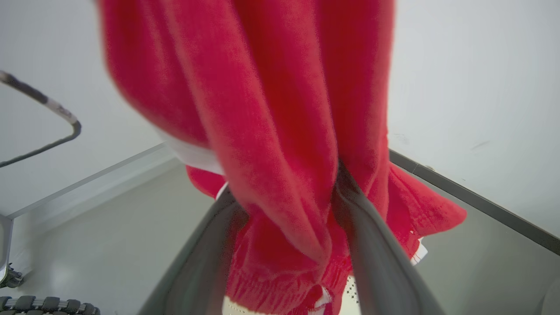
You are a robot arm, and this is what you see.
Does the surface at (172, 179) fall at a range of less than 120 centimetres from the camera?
yes
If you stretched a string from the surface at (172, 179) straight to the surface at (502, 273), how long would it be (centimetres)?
93.4 centimetres
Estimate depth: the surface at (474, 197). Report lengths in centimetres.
54.3 centimetres
